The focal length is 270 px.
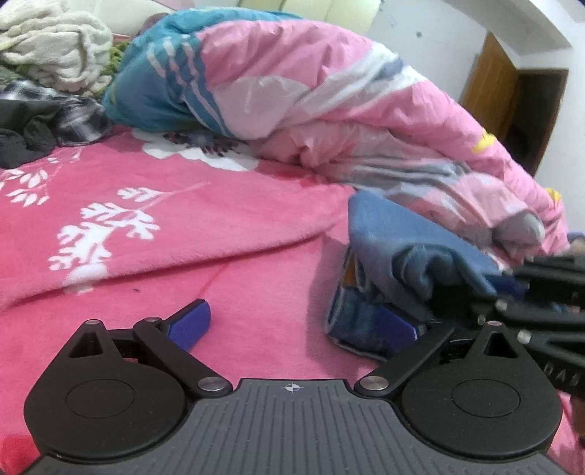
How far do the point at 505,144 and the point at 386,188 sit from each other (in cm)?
271.7

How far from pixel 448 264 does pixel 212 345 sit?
12.5 cm

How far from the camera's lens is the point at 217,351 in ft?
0.423

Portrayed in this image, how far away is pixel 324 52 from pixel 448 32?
266.6 centimetres

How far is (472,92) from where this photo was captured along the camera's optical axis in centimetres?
177.7

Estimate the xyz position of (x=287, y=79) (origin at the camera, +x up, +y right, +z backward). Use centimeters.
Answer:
(22.6, -0.8, -34.1)

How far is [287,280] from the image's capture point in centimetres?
20.2

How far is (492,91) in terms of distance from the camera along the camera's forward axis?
1.767m

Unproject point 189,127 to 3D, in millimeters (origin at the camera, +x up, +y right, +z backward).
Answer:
(186, -172, -406)

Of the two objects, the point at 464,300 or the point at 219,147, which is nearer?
the point at 464,300

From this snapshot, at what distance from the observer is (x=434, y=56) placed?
1909 millimetres

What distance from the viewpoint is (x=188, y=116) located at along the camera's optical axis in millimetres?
373

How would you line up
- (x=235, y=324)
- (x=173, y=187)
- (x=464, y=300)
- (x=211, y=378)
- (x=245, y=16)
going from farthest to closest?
(x=245, y=16) → (x=173, y=187) → (x=235, y=324) → (x=464, y=300) → (x=211, y=378)

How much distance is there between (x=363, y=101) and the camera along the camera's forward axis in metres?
0.391

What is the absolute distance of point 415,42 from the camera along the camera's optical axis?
1.880 metres

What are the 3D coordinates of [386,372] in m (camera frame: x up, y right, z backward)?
(-0.036, 0.025, -0.064)

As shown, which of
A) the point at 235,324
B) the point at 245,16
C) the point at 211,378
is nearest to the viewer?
the point at 211,378

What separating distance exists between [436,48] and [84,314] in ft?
9.672

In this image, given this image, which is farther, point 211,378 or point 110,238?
point 110,238

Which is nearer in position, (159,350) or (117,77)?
(159,350)

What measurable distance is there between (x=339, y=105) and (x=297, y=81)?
78 mm

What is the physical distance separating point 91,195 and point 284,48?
1.022ft

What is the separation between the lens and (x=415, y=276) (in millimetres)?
120
